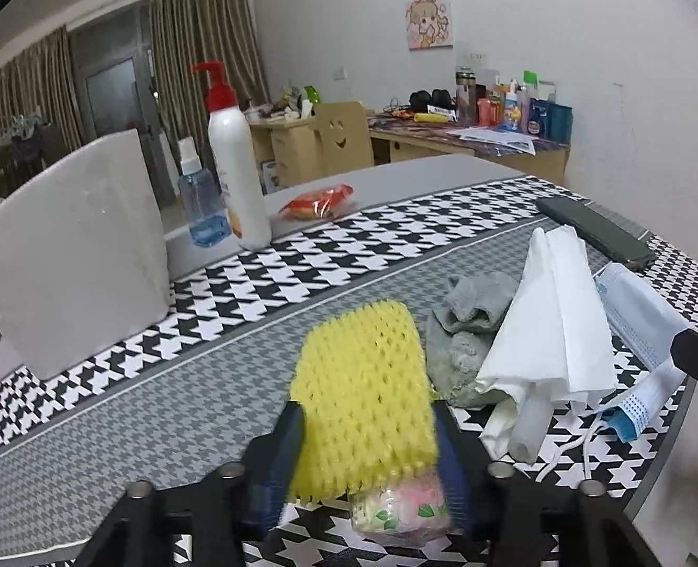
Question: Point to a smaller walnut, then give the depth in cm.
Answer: No smaller walnut visible

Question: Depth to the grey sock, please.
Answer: About 16.4 cm

